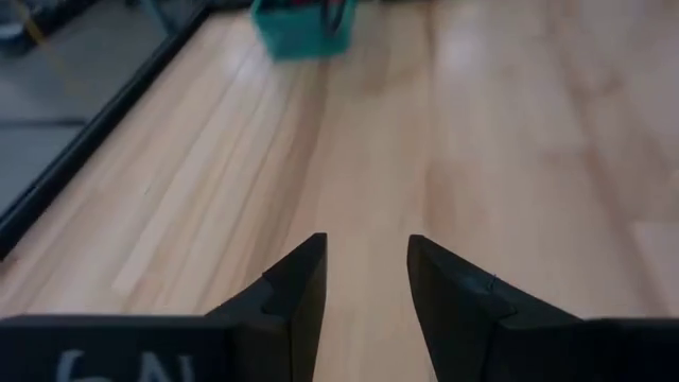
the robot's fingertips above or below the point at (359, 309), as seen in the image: Above
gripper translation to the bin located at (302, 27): Left 6.1 centimetres, then up 10.7 centimetres, then forward 38.7 centimetres
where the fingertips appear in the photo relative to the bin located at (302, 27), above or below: Below
